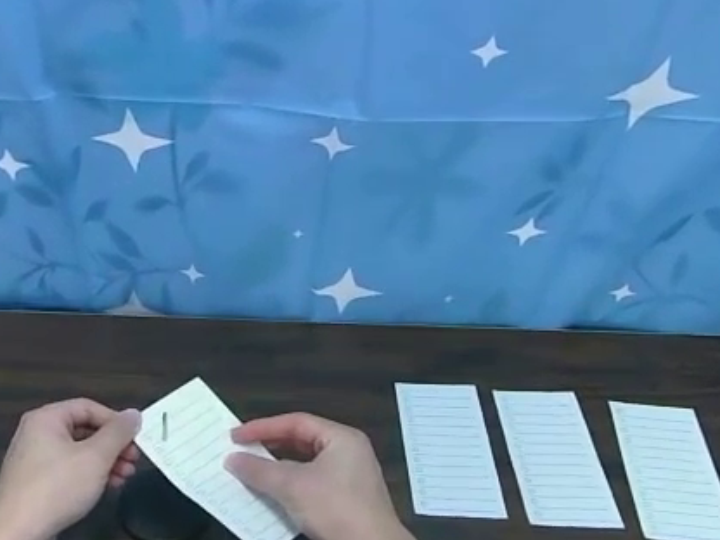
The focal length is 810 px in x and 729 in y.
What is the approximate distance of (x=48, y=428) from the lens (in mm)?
481

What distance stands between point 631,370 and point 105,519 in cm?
48.4

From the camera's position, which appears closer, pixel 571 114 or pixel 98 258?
pixel 571 114

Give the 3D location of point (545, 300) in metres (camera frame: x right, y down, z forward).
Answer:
(0.165, 0.032, 0.788)

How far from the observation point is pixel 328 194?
0.664 metres

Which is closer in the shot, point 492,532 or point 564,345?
point 492,532

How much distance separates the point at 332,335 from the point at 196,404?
0.261 meters

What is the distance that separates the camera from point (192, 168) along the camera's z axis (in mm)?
653

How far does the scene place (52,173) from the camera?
2.138 feet

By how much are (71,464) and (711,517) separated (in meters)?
0.479

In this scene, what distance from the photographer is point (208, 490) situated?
1.704 feet

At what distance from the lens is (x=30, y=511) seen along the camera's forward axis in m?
0.434

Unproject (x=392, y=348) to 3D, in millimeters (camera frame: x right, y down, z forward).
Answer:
(28, 83, 790)

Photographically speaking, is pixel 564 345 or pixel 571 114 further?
pixel 564 345

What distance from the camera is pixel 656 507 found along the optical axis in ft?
2.171

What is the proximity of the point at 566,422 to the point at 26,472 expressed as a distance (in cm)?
44.9

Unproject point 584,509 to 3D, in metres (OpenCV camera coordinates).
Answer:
(0.166, 0.203, 0.656)

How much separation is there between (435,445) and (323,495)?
203 mm

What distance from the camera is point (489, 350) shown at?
0.790 m

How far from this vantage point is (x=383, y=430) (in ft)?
2.263

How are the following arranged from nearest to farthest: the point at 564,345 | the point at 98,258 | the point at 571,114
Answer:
the point at 571,114
the point at 98,258
the point at 564,345

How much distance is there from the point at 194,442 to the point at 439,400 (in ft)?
0.829

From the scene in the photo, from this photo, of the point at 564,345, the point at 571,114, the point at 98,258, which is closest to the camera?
the point at 571,114
